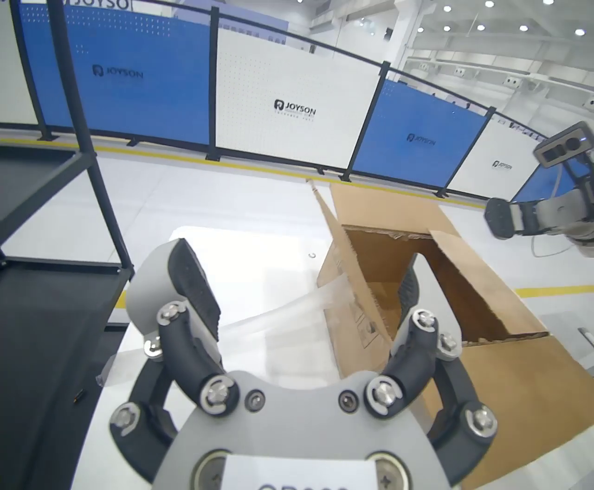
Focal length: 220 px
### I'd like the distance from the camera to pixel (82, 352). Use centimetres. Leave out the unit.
45.8

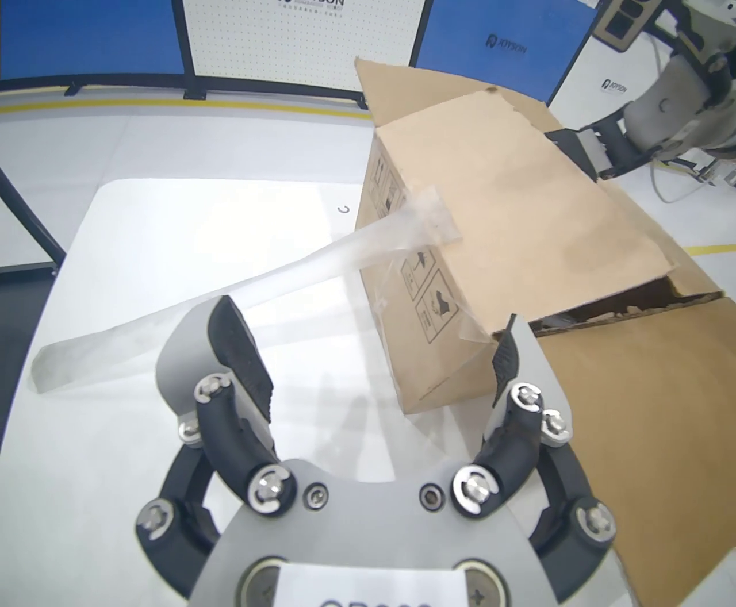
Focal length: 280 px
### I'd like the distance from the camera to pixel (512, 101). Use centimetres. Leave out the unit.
35.4

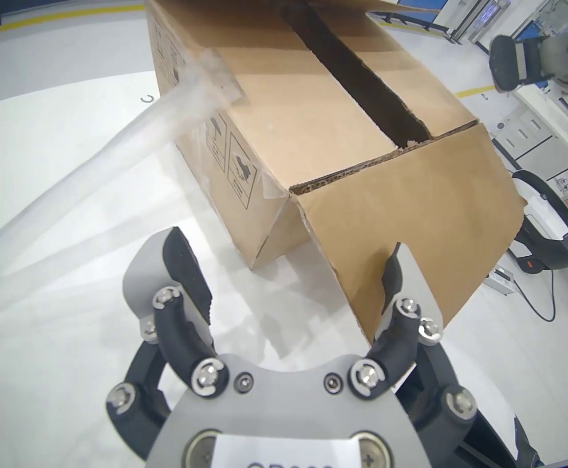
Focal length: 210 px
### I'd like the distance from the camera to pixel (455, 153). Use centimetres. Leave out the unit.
18.7

